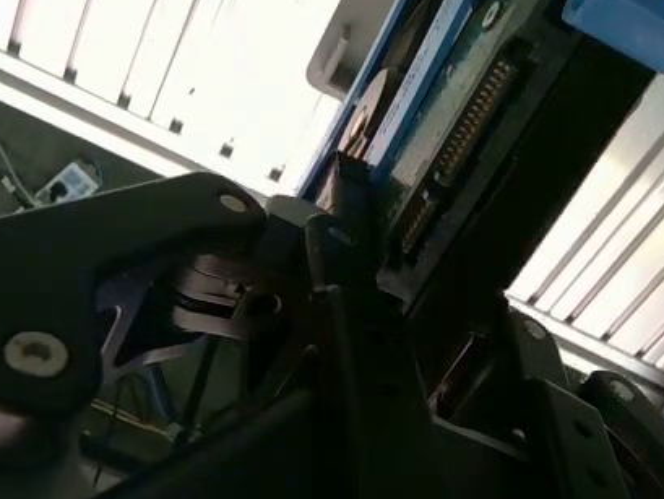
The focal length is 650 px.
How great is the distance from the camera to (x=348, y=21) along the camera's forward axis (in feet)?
1.420

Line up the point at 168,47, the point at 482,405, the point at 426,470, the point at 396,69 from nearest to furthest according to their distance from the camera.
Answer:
the point at 426,470
the point at 482,405
the point at 396,69
the point at 168,47

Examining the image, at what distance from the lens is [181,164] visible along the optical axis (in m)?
0.498

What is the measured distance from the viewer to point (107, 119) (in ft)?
1.580

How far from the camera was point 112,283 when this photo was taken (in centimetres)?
9.0

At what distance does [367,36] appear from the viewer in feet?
1.425

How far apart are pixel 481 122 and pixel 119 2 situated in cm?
39.6

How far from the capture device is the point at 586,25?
0.097 meters

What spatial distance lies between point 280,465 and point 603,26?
79 millimetres

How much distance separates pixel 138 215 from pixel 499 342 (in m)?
0.068

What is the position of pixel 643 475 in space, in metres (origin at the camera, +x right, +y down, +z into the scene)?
(0.051, 0.037, 0.102)

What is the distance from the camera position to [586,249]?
1.687ft

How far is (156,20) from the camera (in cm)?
44.5

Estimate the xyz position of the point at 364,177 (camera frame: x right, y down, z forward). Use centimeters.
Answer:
(0.8, -1.7, 15.6)

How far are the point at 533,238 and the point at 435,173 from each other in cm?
2.1

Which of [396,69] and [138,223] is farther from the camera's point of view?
[396,69]

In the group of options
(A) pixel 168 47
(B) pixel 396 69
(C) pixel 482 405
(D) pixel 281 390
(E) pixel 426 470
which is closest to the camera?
(E) pixel 426 470

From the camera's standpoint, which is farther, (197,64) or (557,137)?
(197,64)

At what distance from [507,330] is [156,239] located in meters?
0.066

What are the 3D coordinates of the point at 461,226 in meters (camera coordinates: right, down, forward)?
(0.023, -0.004, 0.115)

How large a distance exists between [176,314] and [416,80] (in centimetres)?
8.4

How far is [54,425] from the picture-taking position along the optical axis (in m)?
0.066
